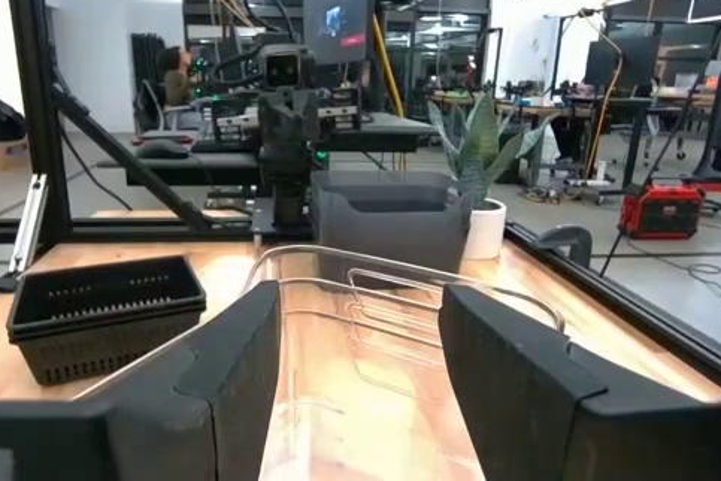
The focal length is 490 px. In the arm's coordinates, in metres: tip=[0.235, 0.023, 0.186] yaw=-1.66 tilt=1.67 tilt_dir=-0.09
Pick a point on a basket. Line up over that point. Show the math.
Basket: at (112, 314)
Where the gripper would land: below the image
Gap right in the image ≈ -0.182 m
Gap up in the image ≈ 0.273 m
Image right, in the arm's axes = (cos(yaw), sin(yaw)) = (cos(-1.66), sin(-1.66)) = (-0.089, -0.996)
Image up, in the arm's axes = (-sin(yaw), cos(yaw)) = (0.996, -0.089)
Move = gap right · image right + gap up · image up = -0.182 · (-0.089, -0.996) + 0.273 · (0.996, -0.089) = (0.288, 0.157) m
New position = tip + move = (0.235, 0.023) + (0.288, 0.157) = (0.523, 0.180) m
Length of the move = √(0.288² + 0.157²) = 0.328 m
Lined up to begin with (within 0.02 m)? 0.328 ≥ 0.02, so no
